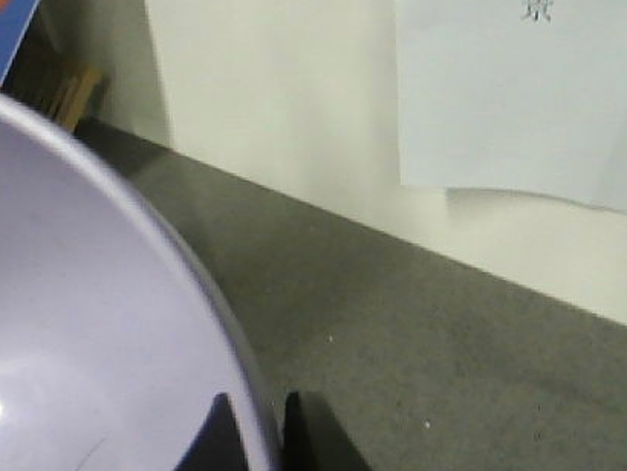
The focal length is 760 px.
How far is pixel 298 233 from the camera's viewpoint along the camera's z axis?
2.701 feet

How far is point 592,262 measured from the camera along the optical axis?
0.65 metres

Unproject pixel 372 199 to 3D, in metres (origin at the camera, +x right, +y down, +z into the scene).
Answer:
(0.060, -0.037, 0.791)

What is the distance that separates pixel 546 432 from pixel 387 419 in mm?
119

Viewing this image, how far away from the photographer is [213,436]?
0.10 metres

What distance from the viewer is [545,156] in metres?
0.60

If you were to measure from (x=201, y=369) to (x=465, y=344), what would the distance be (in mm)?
552

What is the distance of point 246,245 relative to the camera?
2.685 feet

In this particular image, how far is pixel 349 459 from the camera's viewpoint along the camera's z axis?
0.09 metres

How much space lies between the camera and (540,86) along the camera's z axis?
0.57m

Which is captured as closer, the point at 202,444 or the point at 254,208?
the point at 202,444

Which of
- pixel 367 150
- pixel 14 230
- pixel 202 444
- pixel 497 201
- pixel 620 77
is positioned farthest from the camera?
pixel 367 150

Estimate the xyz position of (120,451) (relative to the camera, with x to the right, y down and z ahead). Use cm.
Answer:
(-4.0, 4.5, 15.4)

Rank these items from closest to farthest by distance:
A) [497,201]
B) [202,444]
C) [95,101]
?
[202,444] < [497,201] < [95,101]

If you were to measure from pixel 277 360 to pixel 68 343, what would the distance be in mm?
529

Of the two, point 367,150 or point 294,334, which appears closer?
point 294,334

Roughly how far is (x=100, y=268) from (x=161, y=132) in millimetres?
883

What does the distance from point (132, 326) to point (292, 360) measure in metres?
0.54

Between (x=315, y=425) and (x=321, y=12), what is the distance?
2.096 ft

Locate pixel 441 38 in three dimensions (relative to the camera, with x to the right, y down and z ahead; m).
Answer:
(0.094, -0.146, 0.576)

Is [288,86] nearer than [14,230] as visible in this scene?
No

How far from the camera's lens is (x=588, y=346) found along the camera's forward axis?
645 millimetres

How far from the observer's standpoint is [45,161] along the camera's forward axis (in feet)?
0.42
